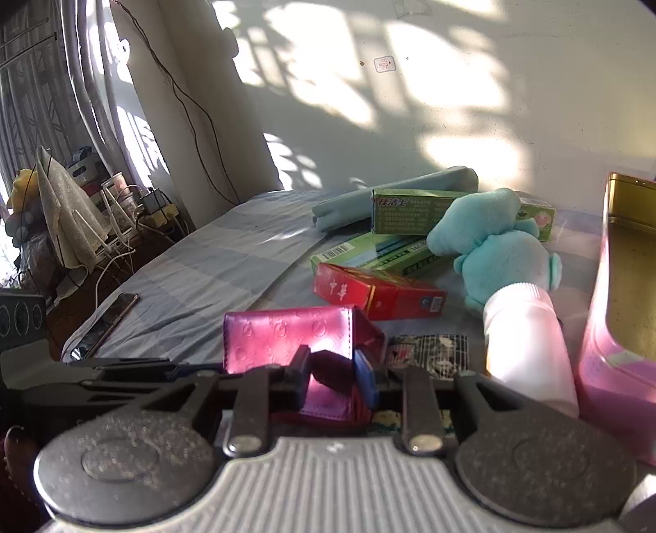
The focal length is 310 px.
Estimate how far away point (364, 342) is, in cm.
14.1
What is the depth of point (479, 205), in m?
0.215
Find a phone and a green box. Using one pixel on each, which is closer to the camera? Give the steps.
Phone: at (94, 337), depth: about 38.4 cm
Green box: at (404, 256), depth: about 27.2 cm
Depths: 27.2 < 38.4
Closer: green box
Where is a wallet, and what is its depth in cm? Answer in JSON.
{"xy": [256, 337], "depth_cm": 17.7}
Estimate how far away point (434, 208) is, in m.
0.270
